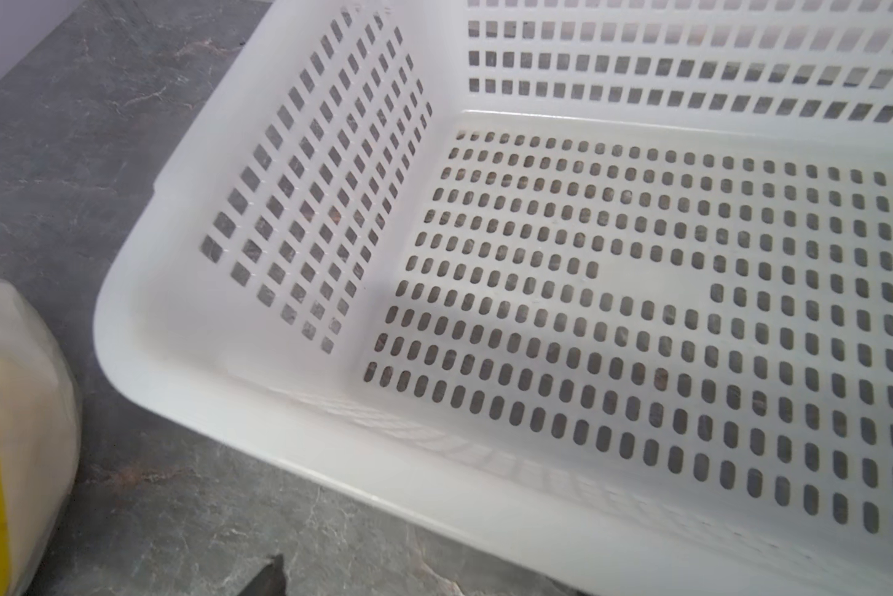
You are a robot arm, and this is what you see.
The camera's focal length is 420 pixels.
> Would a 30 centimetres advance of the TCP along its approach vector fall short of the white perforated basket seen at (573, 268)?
No
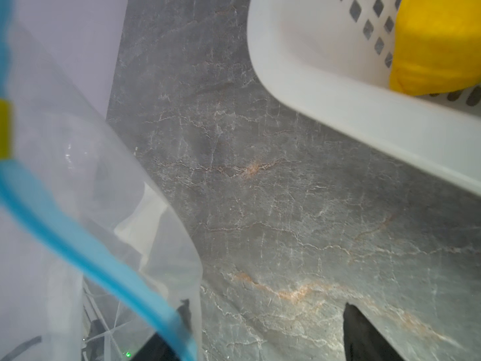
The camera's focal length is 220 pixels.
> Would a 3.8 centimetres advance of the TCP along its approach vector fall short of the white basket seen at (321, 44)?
Yes
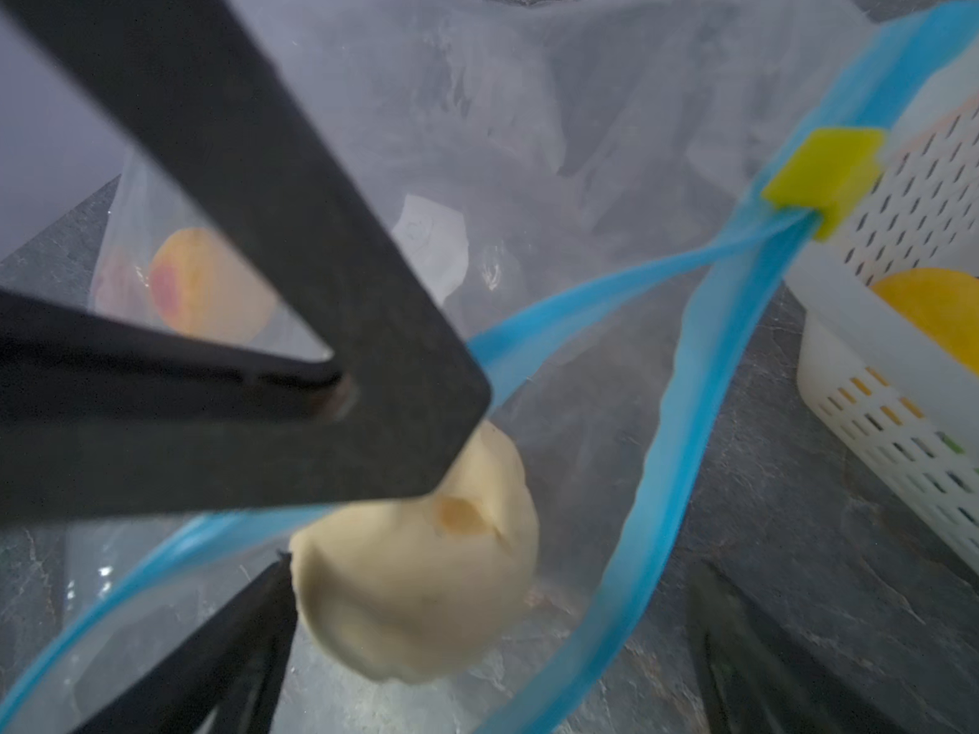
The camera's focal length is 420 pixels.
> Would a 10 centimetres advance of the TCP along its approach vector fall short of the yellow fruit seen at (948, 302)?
No
